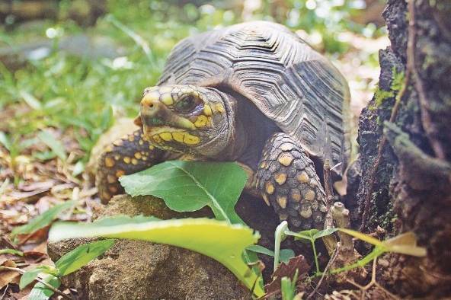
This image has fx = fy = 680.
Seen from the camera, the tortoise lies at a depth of 71 centimeters.
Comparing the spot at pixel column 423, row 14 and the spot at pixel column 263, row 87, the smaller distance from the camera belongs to the spot at pixel column 423, row 14.
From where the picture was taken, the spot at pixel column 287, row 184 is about 62 centimeters away.
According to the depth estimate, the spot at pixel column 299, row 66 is 72 centimeters from the camera.
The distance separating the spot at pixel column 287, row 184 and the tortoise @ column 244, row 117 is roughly 11 centimeters.
